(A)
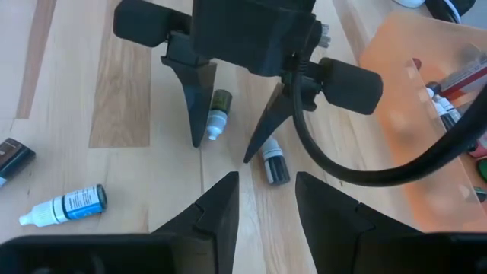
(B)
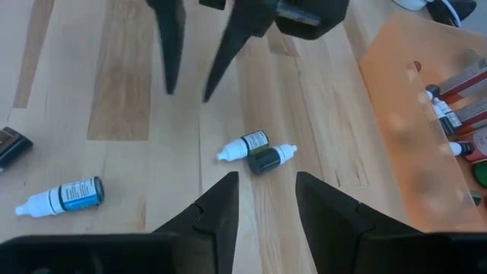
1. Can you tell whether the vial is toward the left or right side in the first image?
left
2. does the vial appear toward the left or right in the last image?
left
